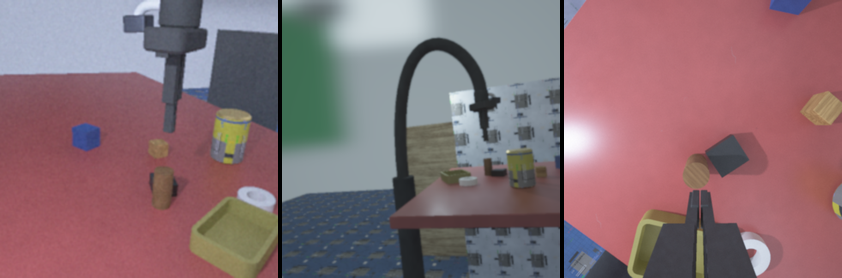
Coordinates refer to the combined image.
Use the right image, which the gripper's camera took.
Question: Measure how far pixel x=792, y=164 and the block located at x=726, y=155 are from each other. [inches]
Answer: about 4.4 inches

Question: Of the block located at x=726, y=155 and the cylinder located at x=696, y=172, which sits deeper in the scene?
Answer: the block

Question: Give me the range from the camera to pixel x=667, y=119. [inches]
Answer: about 10.5 inches

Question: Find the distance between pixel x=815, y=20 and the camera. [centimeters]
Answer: about 25.9 centimeters

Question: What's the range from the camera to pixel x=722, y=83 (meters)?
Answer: about 0.263 meters

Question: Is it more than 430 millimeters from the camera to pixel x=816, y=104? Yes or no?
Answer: no

